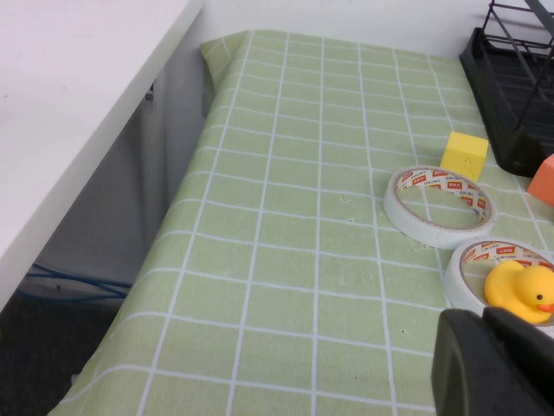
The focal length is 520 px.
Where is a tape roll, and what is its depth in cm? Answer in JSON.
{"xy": [429, 233], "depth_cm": 42.3}
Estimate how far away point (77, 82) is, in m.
0.525
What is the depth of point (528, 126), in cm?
52.7
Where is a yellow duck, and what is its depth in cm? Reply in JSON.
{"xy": [520, 289], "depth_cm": 36.3}
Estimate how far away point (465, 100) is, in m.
0.640
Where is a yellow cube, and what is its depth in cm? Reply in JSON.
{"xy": [464, 155], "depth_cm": 47.6}
